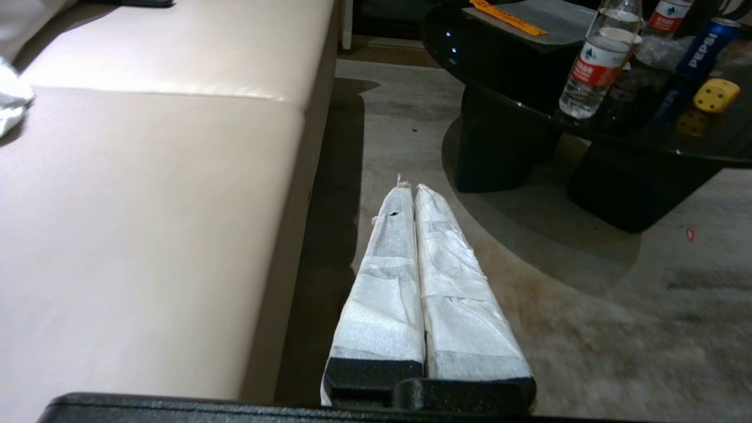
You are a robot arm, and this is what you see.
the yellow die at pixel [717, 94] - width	5.9cm
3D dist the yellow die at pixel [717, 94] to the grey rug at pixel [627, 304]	47.9cm
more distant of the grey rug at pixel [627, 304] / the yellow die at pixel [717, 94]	the grey rug
